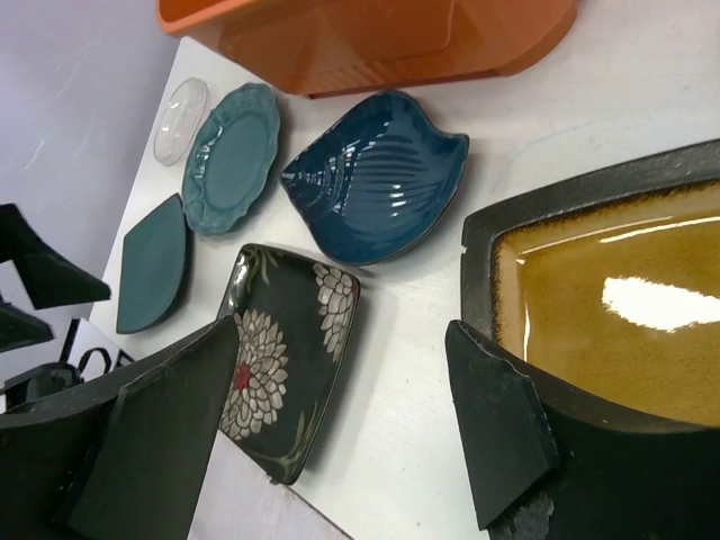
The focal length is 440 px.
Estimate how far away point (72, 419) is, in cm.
6.3
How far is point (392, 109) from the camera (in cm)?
39.7
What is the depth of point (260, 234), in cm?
51.8
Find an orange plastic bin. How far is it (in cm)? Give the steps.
Pixel: (313, 47)
Edge pixels: (209, 47), (552, 47)
Apparent span = 552 - 209 = 343 px
Actual span ~ 30.4 cm
Distance from the camera = focal length * actual span / apparent span = 440 * 30.4 / 343 = 39.0 cm
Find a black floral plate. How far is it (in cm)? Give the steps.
Pixel: (290, 303)
Edge pixels: (243, 450), (305, 257)
Apparent span = sqrt((305 - 243)**2 + (450 - 257)**2) = 203 px
Actual span ~ 19.3 cm
Distance from the camera = focal length * actual span / apparent span = 440 * 19.3 / 203 = 41.8 cm
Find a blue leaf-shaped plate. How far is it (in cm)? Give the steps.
Pixel: (371, 186)
Edge pixels: (314, 235), (436, 129)
Apparent span = sqrt((436 - 314)**2 + (235 - 129)**2) = 162 px
Actual span ~ 14.5 cm
Distance from the camera = focal length * actual span / apparent span = 440 * 14.5 / 162 = 39.4 cm
